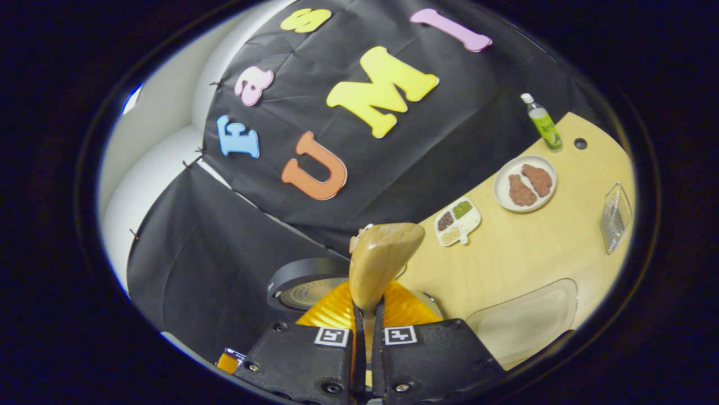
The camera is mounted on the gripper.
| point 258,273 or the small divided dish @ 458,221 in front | the small divided dish @ 458,221 |
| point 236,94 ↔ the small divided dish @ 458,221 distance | 116.5cm |
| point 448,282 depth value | 43.6cm |
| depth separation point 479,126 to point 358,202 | 32.8cm |
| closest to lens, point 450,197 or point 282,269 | point 282,269 |
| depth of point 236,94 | 53.8cm |
